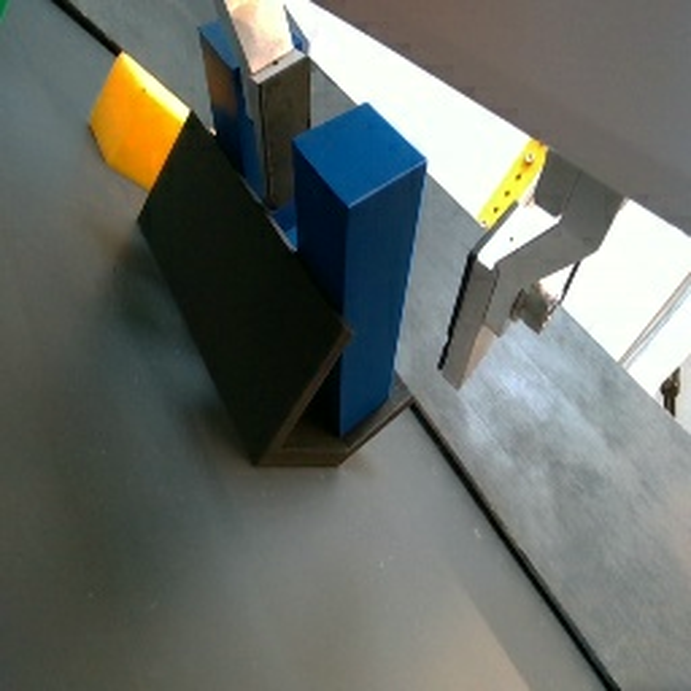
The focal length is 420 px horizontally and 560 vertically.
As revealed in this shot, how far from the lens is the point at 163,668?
0.082 metres

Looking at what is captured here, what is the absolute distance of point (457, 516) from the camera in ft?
0.902

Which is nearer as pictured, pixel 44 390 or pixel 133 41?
pixel 44 390

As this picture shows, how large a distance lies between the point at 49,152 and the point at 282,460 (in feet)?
0.478

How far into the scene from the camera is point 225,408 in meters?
0.157

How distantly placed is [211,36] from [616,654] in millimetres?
358

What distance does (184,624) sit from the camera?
91mm

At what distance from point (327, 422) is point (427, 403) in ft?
0.628

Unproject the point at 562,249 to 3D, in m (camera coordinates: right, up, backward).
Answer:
(0.048, 0.016, -0.090)

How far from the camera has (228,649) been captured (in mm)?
95

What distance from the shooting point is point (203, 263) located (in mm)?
174

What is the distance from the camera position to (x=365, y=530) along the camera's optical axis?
0.577ft

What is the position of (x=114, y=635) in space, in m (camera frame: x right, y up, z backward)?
(-0.042, -0.041, -0.079)

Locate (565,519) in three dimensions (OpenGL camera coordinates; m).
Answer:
(0.175, -0.099, -0.322)

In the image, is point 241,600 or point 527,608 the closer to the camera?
point 241,600

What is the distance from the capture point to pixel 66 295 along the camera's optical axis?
132 mm

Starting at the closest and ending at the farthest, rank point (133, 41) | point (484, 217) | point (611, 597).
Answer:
point (611, 597)
point (133, 41)
point (484, 217)

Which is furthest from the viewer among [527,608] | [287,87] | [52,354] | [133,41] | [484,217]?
[484,217]

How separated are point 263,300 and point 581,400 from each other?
1.103 ft

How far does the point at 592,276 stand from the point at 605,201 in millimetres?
524

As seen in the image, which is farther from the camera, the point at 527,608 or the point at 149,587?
the point at 527,608

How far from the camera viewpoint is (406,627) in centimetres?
15.2

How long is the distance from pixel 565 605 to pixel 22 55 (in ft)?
1.394
